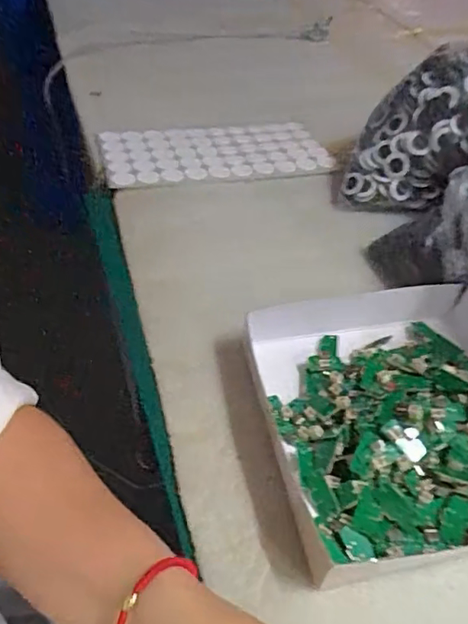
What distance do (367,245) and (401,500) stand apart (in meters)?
0.288

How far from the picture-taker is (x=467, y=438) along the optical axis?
0.364 metres

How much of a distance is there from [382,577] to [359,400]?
11.8cm

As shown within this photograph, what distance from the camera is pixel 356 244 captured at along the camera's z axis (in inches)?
21.98

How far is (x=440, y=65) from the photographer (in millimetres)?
575

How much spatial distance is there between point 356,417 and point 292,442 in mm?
51

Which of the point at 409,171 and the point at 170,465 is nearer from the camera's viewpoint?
the point at 170,465

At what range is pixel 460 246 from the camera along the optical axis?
1.567 ft

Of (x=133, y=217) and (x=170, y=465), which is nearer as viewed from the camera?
(x=170, y=465)

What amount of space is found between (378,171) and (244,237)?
0.170m

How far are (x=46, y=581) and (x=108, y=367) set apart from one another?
0.181 m

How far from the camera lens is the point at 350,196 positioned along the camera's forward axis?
0.609 meters

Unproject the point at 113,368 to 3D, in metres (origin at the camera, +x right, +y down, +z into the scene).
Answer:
(-0.100, 0.046, 0.439)

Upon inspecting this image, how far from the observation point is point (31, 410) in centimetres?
37.9

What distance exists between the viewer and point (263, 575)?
33.3cm

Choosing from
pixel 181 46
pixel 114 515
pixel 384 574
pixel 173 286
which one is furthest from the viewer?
pixel 181 46

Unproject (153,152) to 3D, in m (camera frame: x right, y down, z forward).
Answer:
(-0.099, -0.196, 0.651)

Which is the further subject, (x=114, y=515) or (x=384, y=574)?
(x=384, y=574)

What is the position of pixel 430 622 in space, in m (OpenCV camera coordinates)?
(0.119, 0.188, 0.318)

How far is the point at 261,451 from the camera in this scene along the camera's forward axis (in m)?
0.388

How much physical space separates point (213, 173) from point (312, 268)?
186mm

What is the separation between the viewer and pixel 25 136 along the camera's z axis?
59.2 centimetres

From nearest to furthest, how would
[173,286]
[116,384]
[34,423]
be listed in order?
[34,423] < [116,384] < [173,286]
